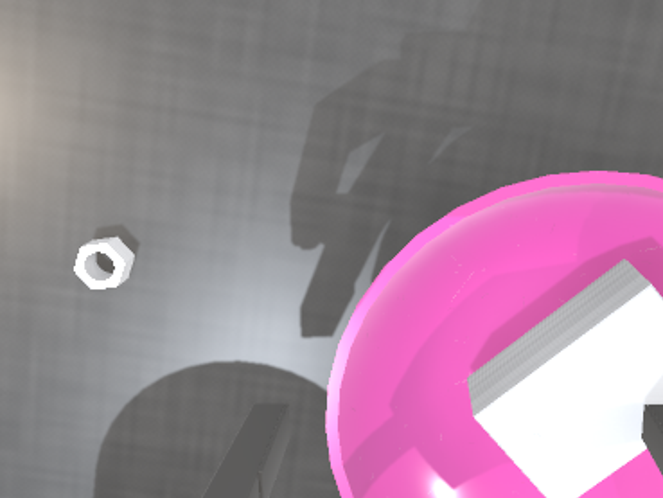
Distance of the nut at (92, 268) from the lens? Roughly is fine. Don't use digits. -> Nineteen centimetres
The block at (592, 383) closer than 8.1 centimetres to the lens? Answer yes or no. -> No
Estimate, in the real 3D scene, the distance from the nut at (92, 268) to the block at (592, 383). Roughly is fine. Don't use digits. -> Fourteen centimetres
